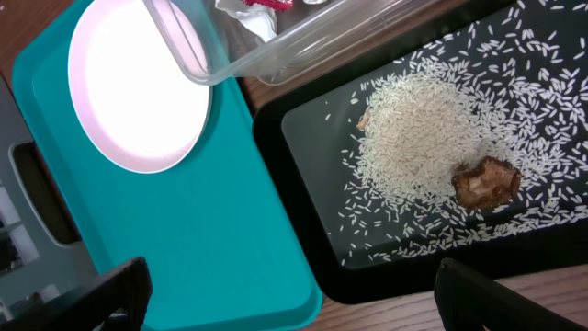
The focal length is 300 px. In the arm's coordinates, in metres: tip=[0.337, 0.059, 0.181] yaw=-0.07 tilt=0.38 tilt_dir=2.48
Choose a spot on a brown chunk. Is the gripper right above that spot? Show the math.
Brown chunk: pixel (487, 185)
Going straight down, the gripper lands at: (357, 159)
Gap right in the image ≈ 0.098 m
Gap up in the image ≈ -0.008 m
Image right, in the arm's axes = (cos(yaw), sin(yaw)) = (cos(-0.07), sin(-0.07)) = (0.998, -0.070)
Image up, in the arm's axes = (-sin(yaw), cos(yaw)) = (0.070, 0.998)
Move = gap right × image right + gap up × image up = 0.098 × (0.998, -0.070) + (-0.008) × (0.070, 0.998) = (0.097, -0.015) m
Goal = tip + move = (0.337, 0.059) + (0.097, -0.015) = (0.434, 0.044) m
Distance to move = √(0.097² + (-0.015)²) = 0.098 m
Lined up (within 0.02 m)? 0.098 ≥ 0.02, so no
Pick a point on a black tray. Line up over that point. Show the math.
Black tray: pixel (546, 248)
Going straight down, the gripper lands at: (357, 159)
Gap right in the image ≈ 0.151 m
Gap up in the image ≈ -0.061 m
Image right, in the arm's axes = (cos(yaw), sin(yaw)) = (cos(-0.07), sin(-0.07)) = (0.998, -0.070)
Image up, in the arm's axes = (-sin(yaw), cos(yaw)) = (0.070, 0.998)
Move = gap right × image right + gap up × image up = 0.151 × (0.998, -0.070) + (-0.061) × (0.070, 0.998) = (0.146, -0.071) m
Goal = tip + move = (0.337, 0.059) + (0.146, -0.071) = (0.483, -0.012) m
Distance to move = √(0.146² + (-0.071)²) = 0.162 m
Lined up before moving (within 0.02 m)? 0.162 ≥ 0.02, so no
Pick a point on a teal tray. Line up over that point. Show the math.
Teal tray: pixel (195, 216)
Going straight down, the gripper lands at: (357, 159)
Gap right in the image ≈ -0.180 m
Gap up in the image ≈ -0.082 m
Image right, in the arm's axes = (cos(yaw), sin(yaw)) = (cos(-0.07), sin(-0.07)) = (0.998, -0.070)
Image up, in the arm's axes = (-sin(yaw), cos(yaw)) = (0.070, 0.998)
Move = gap right × image right + gap up × image up = -0.180 × (0.998, -0.070) + (-0.082) × (0.070, 0.998) = (-0.185, -0.069) m
Goal = tip + move = (0.337, 0.059) + (-0.185, -0.069) = (0.152, -0.010) m
Distance to move = √((-0.185)² + (-0.069)²) = 0.197 m
Lined up before moving (within 0.02 m)? 0.197 ≥ 0.02, so no
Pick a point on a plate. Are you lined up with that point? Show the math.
Plate: pixel (141, 106)
Going straight down, the gripper lands at: (357, 159)
Gap right in the image ≈ -0.238 m
Gap up in the image ≈ 0.043 m
Image right, in the arm's axes = (cos(yaw), sin(yaw)) = (cos(-0.07), sin(-0.07)) = (0.998, -0.070)
Image up, in the arm's axes = (-sin(yaw), cos(yaw)) = (0.070, 0.998)
Move = gap right × image right + gap up × image up = -0.238 × (0.998, -0.070) + 0.043 × (0.070, 0.998) = (-0.235, 0.060) m
Goal = tip + move = (0.337, 0.059) + (-0.235, 0.060) = (0.102, 0.119) m
Distance to move = √((-0.235)² + 0.060²) = 0.243 m
Lined up (within 0.02 m)? 0.243 ≥ 0.02, so no
